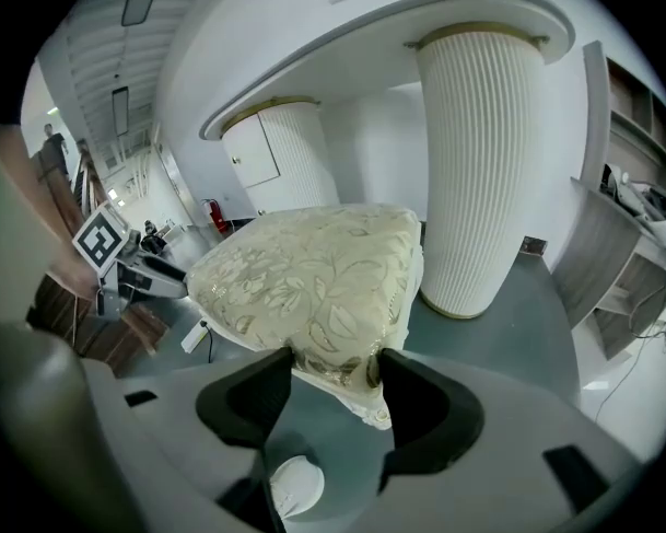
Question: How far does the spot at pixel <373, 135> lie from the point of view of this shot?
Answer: about 61.3 cm

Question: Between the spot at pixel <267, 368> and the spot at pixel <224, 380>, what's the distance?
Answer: about 2.3 cm

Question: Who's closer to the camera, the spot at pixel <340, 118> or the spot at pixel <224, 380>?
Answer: the spot at pixel <224, 380>

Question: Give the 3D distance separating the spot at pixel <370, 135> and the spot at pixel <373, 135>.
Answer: about 1.5 cm

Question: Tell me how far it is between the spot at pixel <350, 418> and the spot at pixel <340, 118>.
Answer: about 106.2 cm

